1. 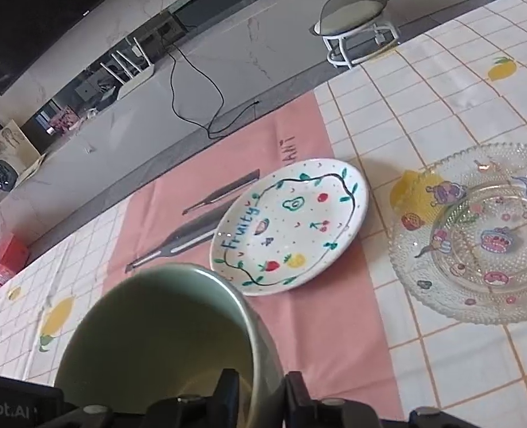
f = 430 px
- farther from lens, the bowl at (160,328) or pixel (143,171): pixel (143,171)
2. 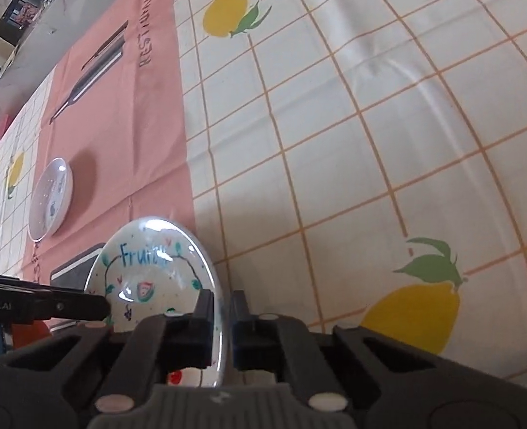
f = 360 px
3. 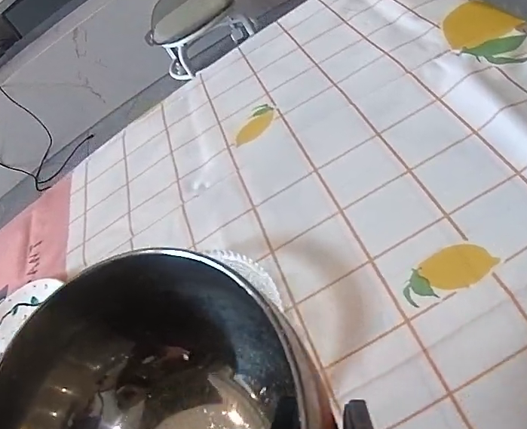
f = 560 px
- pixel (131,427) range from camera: 6.6 in
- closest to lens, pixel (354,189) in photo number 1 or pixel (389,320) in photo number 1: pixel (389,320) in photo number 1
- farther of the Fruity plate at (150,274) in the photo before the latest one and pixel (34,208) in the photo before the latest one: pixel (34,208) in the photo before the latest one
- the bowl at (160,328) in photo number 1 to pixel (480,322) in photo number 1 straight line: 6.7 in
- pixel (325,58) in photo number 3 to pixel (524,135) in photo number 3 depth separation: 6.9 in
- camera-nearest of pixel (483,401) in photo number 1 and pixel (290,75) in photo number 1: pixel (483,401) in photo number 1
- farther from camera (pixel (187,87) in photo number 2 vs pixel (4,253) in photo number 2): pixel (4,253) in photo number 2
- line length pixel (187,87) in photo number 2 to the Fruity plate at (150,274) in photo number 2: 6.1 in
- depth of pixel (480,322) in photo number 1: 8.4 in
